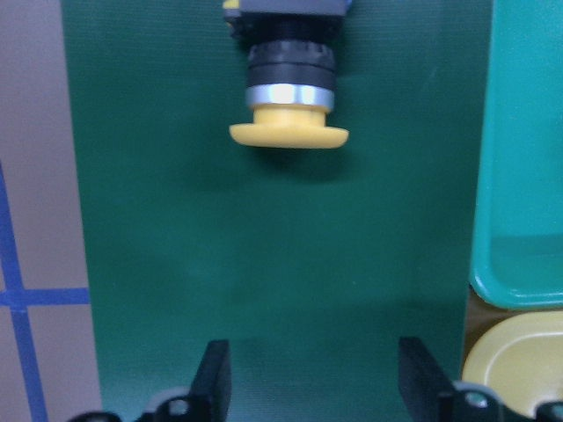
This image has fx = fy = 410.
gripper aim correction toward the yellow button - left: 0.9 cm, up: 8.5 cm
the yellow button z distance from camera - 12.9 cm
